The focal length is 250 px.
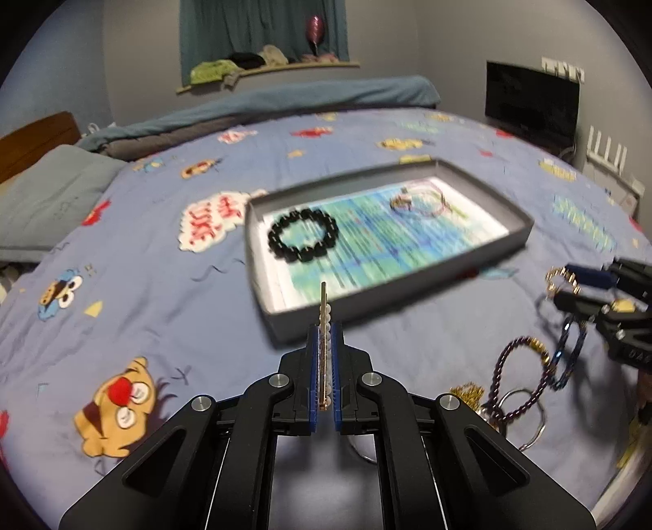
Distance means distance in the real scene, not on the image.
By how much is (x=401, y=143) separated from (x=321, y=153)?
202mm

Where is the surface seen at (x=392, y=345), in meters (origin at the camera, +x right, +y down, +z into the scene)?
(0.048, 0.054, 0.170)

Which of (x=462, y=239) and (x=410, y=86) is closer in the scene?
(x=462, y=239)

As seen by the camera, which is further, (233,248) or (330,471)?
(233,248)

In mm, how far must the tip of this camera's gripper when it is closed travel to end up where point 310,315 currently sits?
41

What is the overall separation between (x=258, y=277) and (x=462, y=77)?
222.3cm

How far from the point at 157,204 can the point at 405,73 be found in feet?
8.428

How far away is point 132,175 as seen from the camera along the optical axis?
584mm

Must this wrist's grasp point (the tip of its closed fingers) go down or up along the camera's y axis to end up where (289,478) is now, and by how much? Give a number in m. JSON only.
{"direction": "down", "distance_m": 0.082}

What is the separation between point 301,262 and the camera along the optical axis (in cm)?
24.6

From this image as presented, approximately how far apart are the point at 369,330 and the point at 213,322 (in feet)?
0.430

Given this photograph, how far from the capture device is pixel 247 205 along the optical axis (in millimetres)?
285

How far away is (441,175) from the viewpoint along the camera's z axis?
0.341m

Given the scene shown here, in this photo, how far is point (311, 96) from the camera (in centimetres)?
93.2

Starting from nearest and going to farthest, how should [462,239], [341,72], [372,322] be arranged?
[372,322] → [462,239] → [341,72]

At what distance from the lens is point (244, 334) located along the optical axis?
18.9cm

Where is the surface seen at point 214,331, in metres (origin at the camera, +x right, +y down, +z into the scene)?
(-0.094, 0.052, 0.192)

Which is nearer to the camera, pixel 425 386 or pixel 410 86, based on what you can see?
pixel 425 386

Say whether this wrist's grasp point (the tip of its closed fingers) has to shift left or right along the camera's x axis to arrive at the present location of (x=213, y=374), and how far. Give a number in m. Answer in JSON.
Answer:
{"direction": "left", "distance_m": 0.083}

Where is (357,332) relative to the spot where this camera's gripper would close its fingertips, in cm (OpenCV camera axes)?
(2.4, 1.2, 5.2)

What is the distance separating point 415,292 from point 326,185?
0.191 metres

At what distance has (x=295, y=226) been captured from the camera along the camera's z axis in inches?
11.52

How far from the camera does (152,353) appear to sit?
171mm

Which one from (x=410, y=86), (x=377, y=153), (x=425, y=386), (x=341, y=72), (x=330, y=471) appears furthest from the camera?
(x=341, y=72)

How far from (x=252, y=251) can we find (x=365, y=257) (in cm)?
11.0

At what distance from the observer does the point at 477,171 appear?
387 mm

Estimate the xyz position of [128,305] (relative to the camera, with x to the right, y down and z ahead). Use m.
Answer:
(-0.217, 0.040, 0.210)
